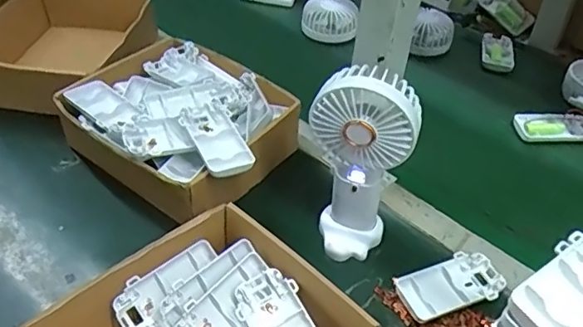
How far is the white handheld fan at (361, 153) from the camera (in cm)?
47.0
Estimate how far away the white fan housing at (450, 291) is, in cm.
49.0
